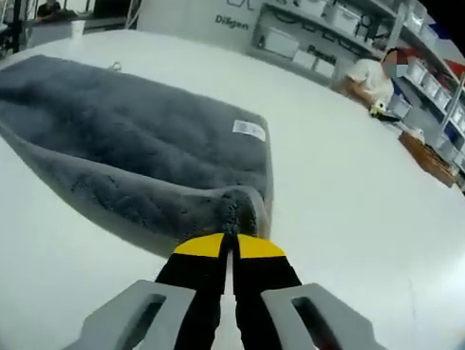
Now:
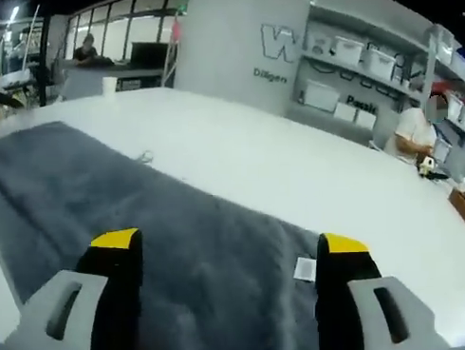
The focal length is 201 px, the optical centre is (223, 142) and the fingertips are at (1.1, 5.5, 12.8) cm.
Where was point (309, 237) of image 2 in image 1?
[246, 112]
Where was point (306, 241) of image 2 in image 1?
[243, 113]
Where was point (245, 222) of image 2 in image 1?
[193, 99]
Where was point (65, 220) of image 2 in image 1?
[59, 97]
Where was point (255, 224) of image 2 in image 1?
[202, 101]
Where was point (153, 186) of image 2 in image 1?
[123, 81]
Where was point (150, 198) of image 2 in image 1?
[120, 85]
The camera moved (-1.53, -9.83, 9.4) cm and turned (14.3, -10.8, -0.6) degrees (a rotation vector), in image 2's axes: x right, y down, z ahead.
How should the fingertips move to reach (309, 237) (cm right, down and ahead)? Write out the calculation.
In image 1: (246, 112)
Lens distortion: too large to triangulate
Depth by eye: about 24.5 cm
Right of the camera: about 12.3 cm
Down from the camera: about 13.4 cm
From the fingertips = (right, down, depth) - fingertips = (12.3, 13.4, 24.5) - (1.1, 5.5, 12.8) = (11.2, 7.9, 11.7) cm
Between the fingers? no
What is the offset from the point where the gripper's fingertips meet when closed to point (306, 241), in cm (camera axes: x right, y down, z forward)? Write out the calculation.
In image 1: (243, 113)
Lens distortion: too large to triangulate
Depth by eye: about 23.7 cm
Right of the camera: about 11.5 cm
Down from the camera: about 13.6 cm
From the fingertips = (right, down, depth) - fingertips = (11.5, 13.6, 23.7) - (1.1, 5.5, 12.8) = (10.4, 8.1, 10.9) cm
Between the fingers? no
